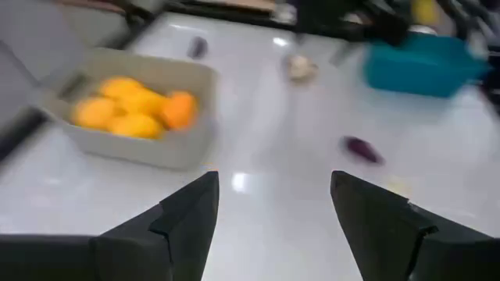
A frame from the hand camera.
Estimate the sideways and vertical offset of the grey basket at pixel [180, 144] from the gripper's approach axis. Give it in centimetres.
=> left 9.4 cm and down 4.7 cm
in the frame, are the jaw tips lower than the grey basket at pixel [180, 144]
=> yes
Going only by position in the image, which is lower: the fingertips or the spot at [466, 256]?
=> the spot at [466, 256]
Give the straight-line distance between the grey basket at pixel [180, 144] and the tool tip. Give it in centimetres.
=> 20.8 cm
